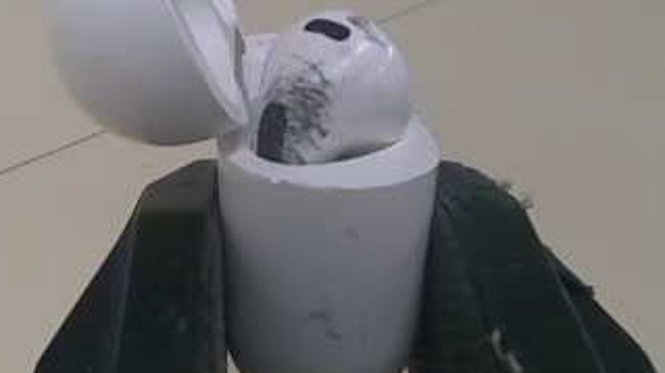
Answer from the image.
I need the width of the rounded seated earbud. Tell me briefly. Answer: I'd say 1.3 centimetres.
